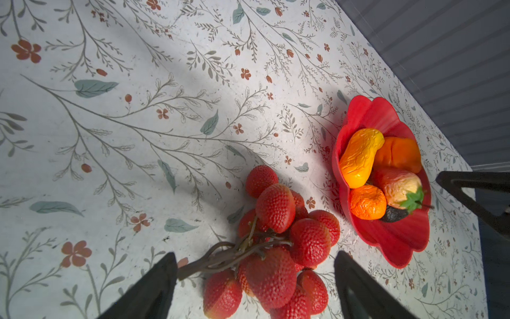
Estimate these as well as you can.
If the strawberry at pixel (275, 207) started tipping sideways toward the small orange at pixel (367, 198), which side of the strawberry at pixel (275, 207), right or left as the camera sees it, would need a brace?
right
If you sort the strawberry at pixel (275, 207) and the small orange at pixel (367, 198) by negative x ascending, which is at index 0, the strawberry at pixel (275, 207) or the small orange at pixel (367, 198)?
the small orange
